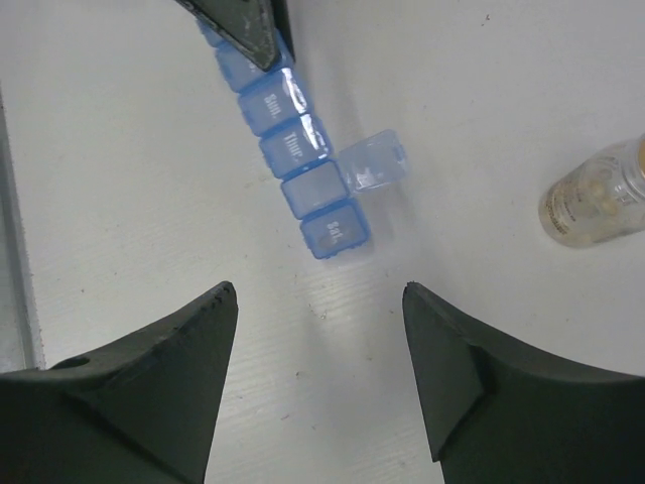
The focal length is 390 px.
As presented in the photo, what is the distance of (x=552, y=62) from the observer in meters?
0.295

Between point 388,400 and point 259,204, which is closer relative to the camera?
point 388,400

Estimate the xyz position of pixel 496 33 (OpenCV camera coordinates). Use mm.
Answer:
(135, -165, 304)

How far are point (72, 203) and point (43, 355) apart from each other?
120 mm

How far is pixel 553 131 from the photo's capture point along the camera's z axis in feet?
0.933

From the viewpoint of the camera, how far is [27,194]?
322 millimetres

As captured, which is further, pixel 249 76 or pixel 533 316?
pixel 533 316

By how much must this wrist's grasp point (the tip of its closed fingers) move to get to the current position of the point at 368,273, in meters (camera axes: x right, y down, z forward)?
(0.033, 0.003, 0.130)

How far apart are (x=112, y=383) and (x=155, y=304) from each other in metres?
0.249

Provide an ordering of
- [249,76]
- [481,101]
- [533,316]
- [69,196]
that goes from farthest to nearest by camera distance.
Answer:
[69,196] → [481,101] → [533,316] → [249,76]

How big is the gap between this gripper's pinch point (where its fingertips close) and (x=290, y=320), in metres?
0.137

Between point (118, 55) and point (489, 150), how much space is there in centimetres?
32.0

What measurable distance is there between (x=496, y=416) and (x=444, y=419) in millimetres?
32

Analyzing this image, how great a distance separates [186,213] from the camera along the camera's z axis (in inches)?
11.95

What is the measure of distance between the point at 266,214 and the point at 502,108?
19.4cm

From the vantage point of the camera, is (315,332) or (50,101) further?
(50,101)

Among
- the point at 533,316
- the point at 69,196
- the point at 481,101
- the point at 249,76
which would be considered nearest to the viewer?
the point at 249,76

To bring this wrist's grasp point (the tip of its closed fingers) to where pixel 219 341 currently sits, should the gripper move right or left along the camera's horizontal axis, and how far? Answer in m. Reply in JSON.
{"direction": "left", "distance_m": 0.032}

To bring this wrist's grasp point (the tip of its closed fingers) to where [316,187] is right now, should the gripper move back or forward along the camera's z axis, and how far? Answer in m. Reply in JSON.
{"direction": "forward", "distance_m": 0.087}

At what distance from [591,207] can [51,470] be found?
10.03 inches

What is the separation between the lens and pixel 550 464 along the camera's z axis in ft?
0.198

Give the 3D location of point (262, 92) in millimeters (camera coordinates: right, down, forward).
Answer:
(-36, -89, 228)

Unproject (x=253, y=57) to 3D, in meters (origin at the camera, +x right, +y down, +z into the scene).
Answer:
(-0.040, -0.105, 0.218)

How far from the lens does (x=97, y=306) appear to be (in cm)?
29.7

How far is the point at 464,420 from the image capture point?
0.291 feet

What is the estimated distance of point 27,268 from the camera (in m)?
0.311

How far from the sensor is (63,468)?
0.185ft
